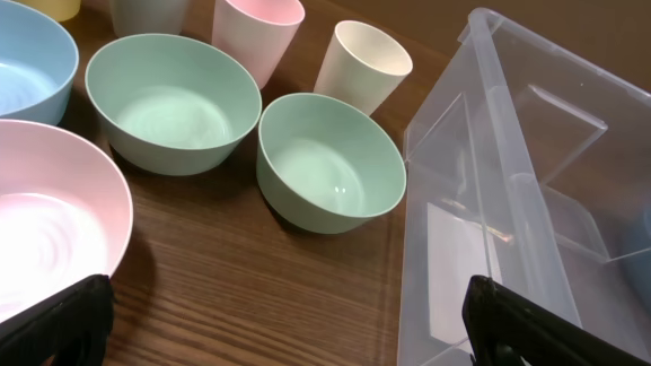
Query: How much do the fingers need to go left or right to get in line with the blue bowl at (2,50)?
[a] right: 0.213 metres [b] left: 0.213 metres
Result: [b] left: 0.213 metres
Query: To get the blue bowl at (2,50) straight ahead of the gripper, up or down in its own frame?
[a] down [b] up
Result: [b] up
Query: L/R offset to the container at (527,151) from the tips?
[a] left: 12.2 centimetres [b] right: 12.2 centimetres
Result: [b] right: 12.2 centimetres
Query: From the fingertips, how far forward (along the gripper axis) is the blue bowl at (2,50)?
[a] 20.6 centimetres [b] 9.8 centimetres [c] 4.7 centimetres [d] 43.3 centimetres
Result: [a] 20.6 centimetres
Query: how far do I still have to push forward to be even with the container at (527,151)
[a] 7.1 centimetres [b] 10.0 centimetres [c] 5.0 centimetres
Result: [b] 10.0 centimetres
